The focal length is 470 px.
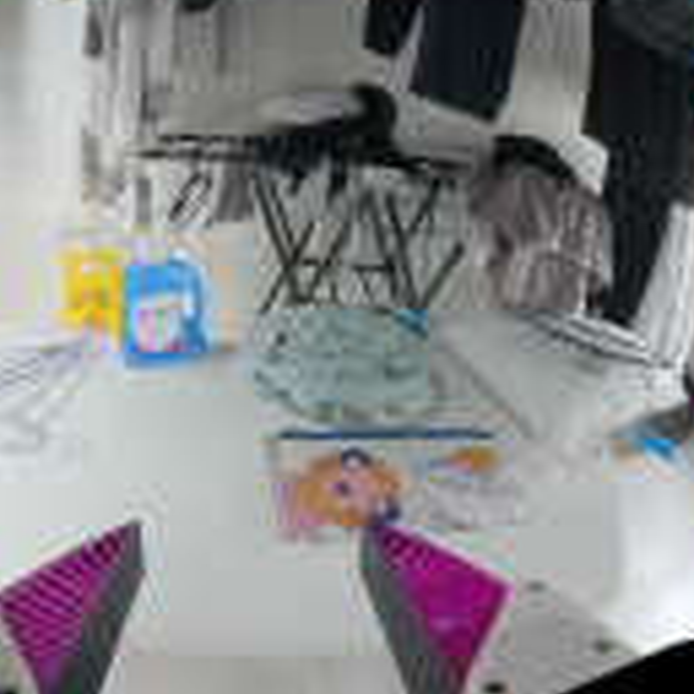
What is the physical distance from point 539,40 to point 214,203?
1.575 metres

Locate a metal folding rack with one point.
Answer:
[295,241]

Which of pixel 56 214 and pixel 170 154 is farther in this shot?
pixel 56 214

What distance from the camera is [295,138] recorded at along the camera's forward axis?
1.405 metres

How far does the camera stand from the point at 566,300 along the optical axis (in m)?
1.412

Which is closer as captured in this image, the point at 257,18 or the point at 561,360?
the point at 561,360

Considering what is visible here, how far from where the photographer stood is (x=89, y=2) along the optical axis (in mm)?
822

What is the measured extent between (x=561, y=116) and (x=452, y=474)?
1.853 meters

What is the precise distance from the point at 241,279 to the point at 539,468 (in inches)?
61.21

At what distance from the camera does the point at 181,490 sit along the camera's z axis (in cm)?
54.0

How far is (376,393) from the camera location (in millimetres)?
695

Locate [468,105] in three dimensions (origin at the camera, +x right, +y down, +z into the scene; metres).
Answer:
(0.163, -0.294, 0.521)

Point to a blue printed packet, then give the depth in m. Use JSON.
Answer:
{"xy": [149, 300], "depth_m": 0.723}

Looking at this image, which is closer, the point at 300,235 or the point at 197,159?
the point at 197,159

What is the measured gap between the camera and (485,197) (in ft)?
4.262

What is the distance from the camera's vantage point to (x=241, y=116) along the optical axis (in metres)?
1.596

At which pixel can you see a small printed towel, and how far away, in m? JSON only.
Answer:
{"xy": [387, 485], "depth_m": 0.604}

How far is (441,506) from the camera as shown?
1.902 ft

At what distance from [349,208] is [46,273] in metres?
1.383

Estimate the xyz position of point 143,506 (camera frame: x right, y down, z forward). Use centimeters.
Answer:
(-23.4, 19.1, 50.1)
